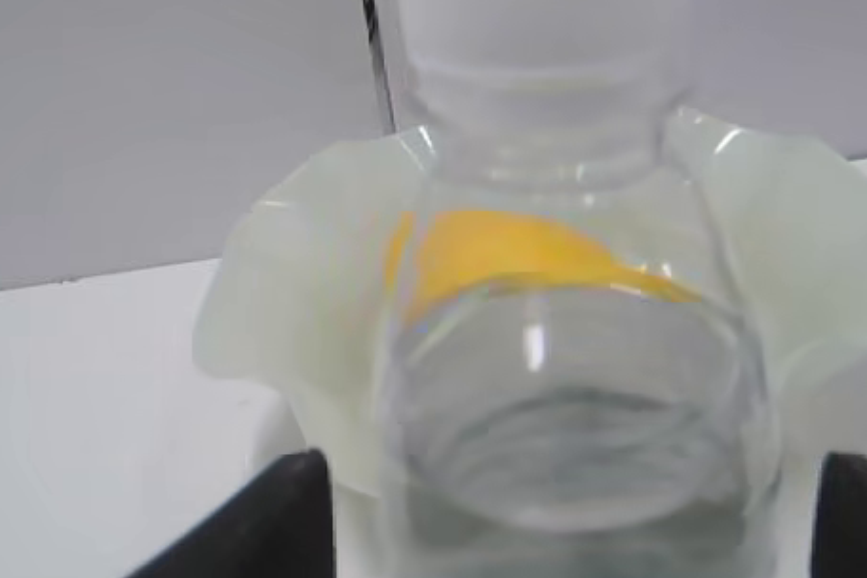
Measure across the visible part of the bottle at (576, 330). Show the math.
Physical span: about 12.5 cm
Edges: (386, 330), (753, 330)
Apparent span = 753 - 386 = 367 px
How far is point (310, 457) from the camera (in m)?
0.115
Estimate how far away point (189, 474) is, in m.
0.281
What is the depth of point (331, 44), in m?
0.362
